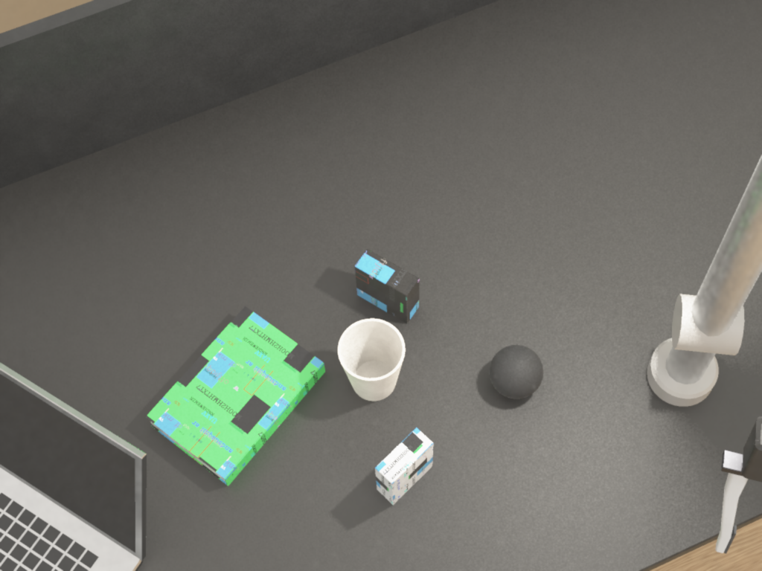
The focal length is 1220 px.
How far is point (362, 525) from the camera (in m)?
1.461
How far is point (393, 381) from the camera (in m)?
1.481
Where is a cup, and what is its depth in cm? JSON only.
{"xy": [372, 357], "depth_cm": 154.3}
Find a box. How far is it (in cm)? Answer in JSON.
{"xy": [387, 285], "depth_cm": 150.8}
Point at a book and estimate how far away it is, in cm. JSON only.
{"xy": [236, 395], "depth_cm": 150.6}
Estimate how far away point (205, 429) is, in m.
1.487
